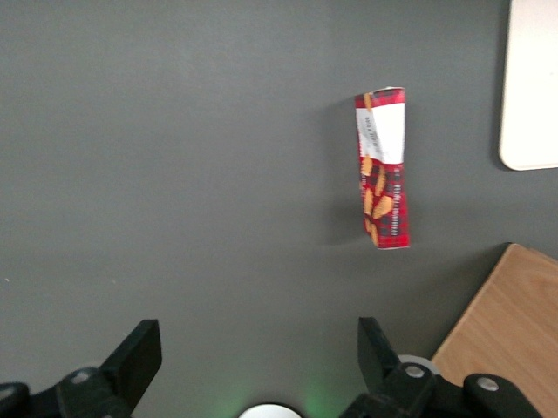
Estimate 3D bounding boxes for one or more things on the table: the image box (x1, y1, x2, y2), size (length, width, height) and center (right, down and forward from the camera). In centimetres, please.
1. red snack box: [356, 87, 410, 249], [20.9, 5.1, 10.8], [14.4, -5.7, 48.1] cm

